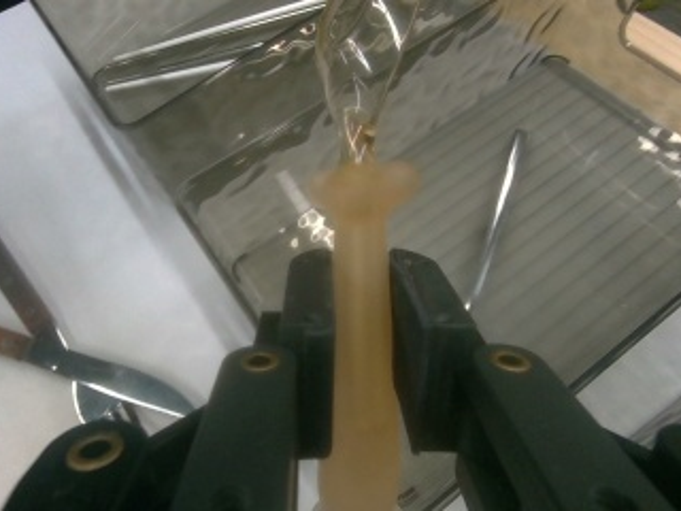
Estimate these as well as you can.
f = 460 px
The wooden-handled spoon at column 362, row 352 and the point at column 56, row 88 sit about 14.1 inches from each other.
The depth of the wooden-handled spoon at column 362, row 352 is 3.3 inches.
From the viewpoint of this photo, the point at column 171, row 145 is 9.2 inches away.
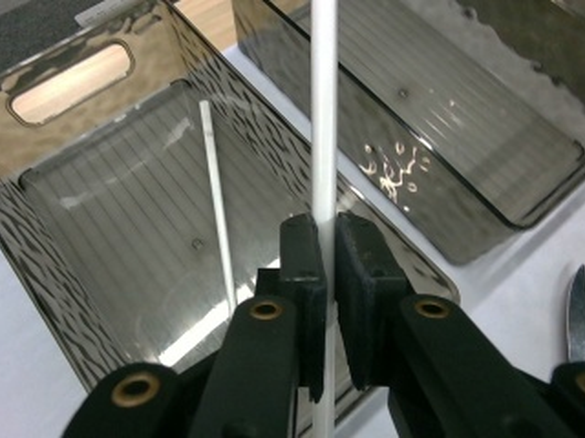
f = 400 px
The point at column 127, row 156 and the point at column 560, row 166 sit about 12.8 inches from each other.
The depth of the point at column 525, row 353 is 9.7 inches.
From the viewpoint of this photo, the point at column 470, row 249 is 9.4 inches away.
